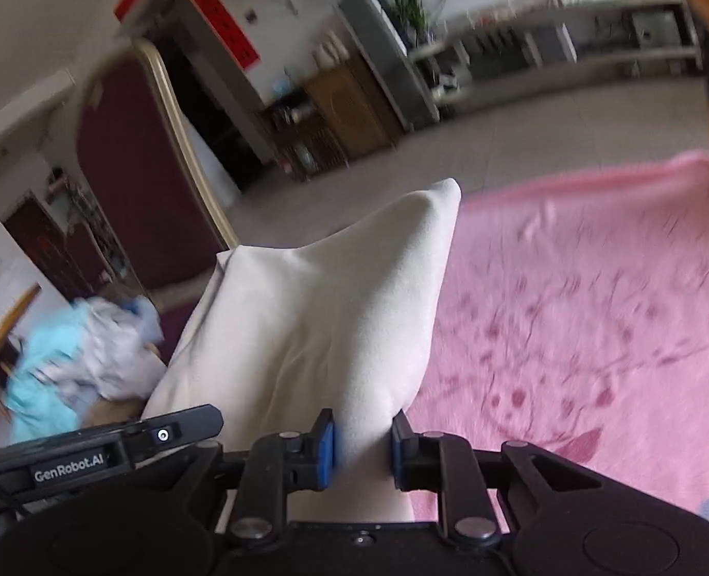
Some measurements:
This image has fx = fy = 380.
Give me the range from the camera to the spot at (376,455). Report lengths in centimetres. Roughly 11.3cm.
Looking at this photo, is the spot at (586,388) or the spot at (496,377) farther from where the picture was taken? The spot at (496,377), by depth.
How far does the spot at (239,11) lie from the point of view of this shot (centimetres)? Depth: 210.9cm.
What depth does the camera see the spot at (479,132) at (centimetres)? It's about 173.4cm away.
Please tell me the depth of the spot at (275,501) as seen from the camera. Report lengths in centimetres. Roughly 6.1cm.
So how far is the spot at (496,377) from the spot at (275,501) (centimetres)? They're about 22.8cm apart.
